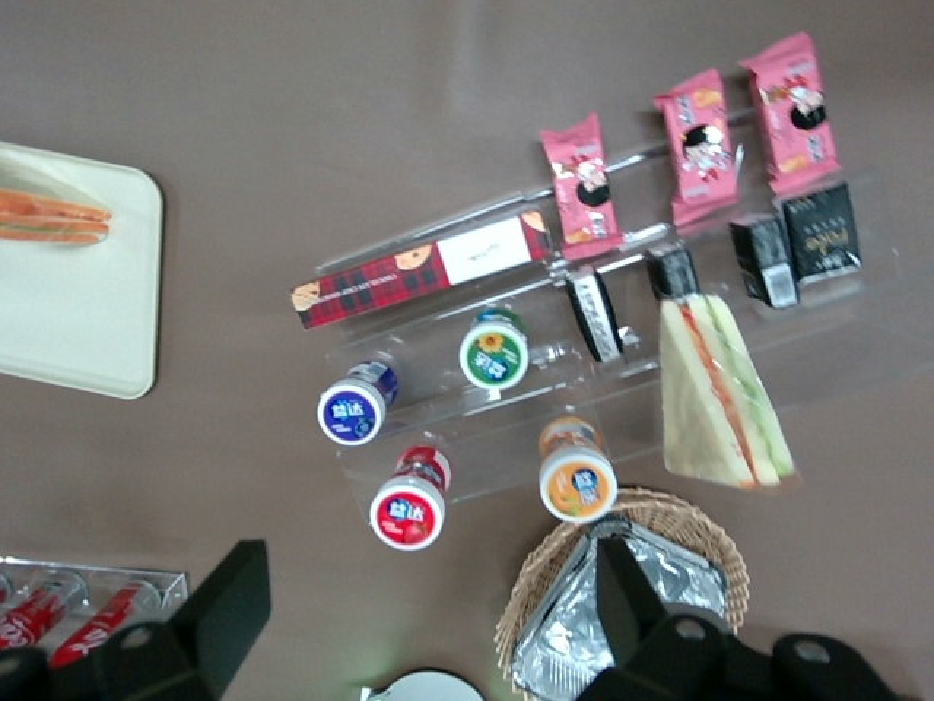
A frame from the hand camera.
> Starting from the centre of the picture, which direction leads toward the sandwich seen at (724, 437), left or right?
right
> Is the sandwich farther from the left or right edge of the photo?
left
